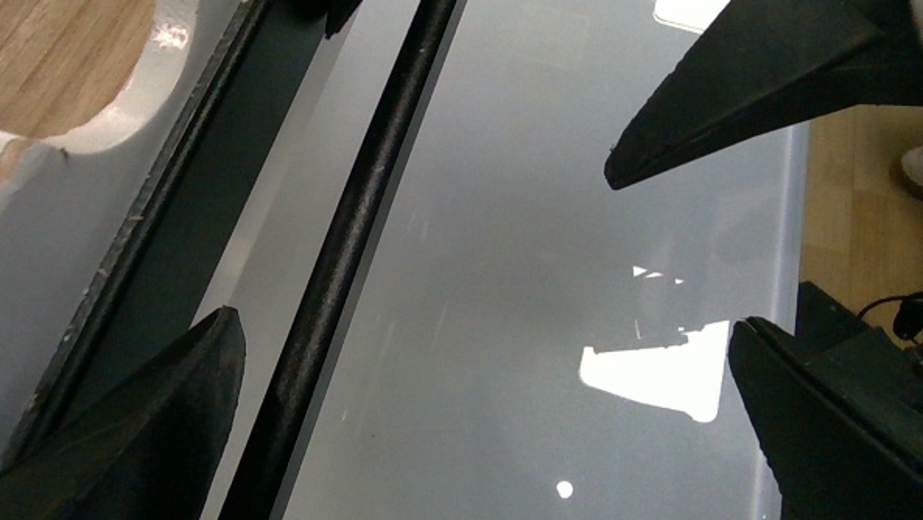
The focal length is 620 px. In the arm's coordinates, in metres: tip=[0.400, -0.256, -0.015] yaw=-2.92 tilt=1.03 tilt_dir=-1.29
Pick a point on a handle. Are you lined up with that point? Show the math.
Handle: pixel (379, 165)
Going straight down, the gripper lands at: (473, 456)
Offset right in the picture ≈ -0.015 m
Offset up in the picture ≈ 0.024 m
Picture right, in the arm's axes = (cos(yaw), sin(yaw)) = (cos(-2.92), sin(-2.92)) = (-0.976, -0.220)
Picture up, in the arm's axes = (-sin(yaw), cos(yaw)) = (0.220, -0.976)
Move = offset right × picture right + offset up × picture up = -0.015 × (-0.976, -0.220) + 0.024 × (0.220, -0.976) = (0.020, -0.020) m
Target = tip + move = (0.400, -0.256) + (0.020, -0.020) = (0.420, -0.276) m
Length of the move = √(0.020² + (-0.020)²) = 0.028 m
Lined up (within 0.02 m)? 0.028 ≥ 0.02, so no
